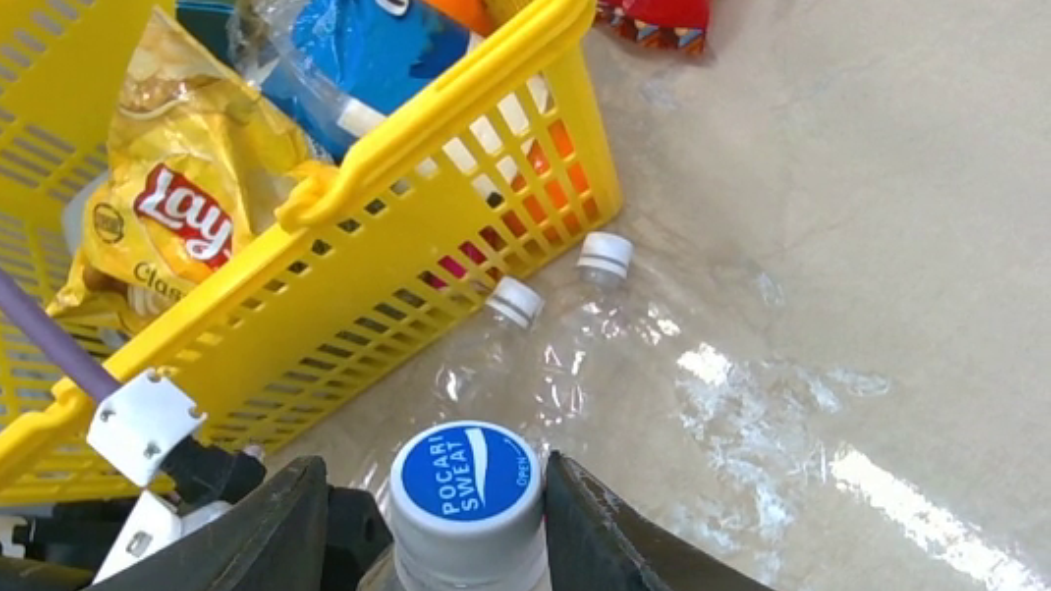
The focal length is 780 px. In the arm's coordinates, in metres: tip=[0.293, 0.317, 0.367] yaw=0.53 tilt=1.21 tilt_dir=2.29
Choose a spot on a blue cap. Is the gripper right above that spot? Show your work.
Blue cap: pixel (470, 480)
Where the gripper would land: (432, 470)
Gap right in the picture ≈ 0.008 m
Gap up in the picture ≈ -0.002 m
Picture right, in the arm's axes = (cos(yaw), sin(yaw)) = (cos(0.53), sin(0.53)) = (0.863, 0.506)
Picture up, in the arm's axes = (-sin(yaw), cos(yaw)) = (-0.506, 0.863)
Move = gap right × picture right + gap up × picture up = 0.008 × (0.863, 0.506) + (-0.002) × (-0.506, 0.863) = (0.008, 0.002) m
Target = tip + move = (0.293, 0.317) + (0.008, 0.002) = (0.301, 0.319) m
Distance to move = √(0.008² + 0.002²) = 0.008 m
Lined up (within 0.02 m)? 0.008 < 0.02, so yes
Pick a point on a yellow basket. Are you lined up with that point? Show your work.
Yellow basket: pixel (384, 287)
Where the gripper would land: (432, 470)
Gap right in the picture ≈ -0.142 m
Gap up in the picture ≈ 0.148 m
Picture right, in the arm's axes = (cos(yaw), sin(yaw)) = (cos(0.53), sin(0.53)) = (0.863, 0.506)
Picture up, in the arm's axes = (-sin(yaw), cos(yaw)) = (-0.506, 0.863)
Move = gap right × picture right + gap up × picture up = -0.142 × (0.863, 0.506) + 0.148 × (-0.506, 0.863) = (-0.197, 0.056) m
Target = tip + move = (0.293, 0.317) + (-0.197, 0.056) = (0.096, 0.373) m
Distance to move = √((-0.197)² + 0.056²) = 0.205 m
Lined up (within 0.02 m)? 0.205 ≥ 0.02, so no
